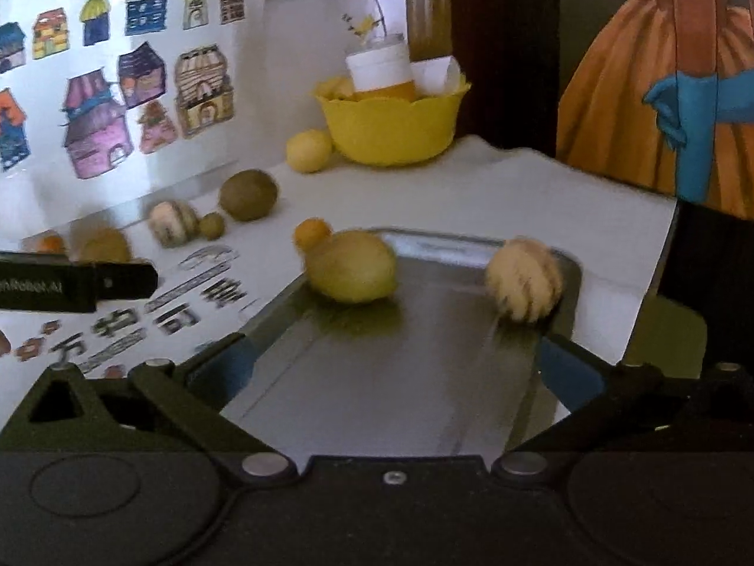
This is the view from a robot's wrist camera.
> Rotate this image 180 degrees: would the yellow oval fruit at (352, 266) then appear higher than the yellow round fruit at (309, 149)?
yes
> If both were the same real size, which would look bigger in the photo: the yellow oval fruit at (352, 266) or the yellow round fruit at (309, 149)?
the yellow oval fruit
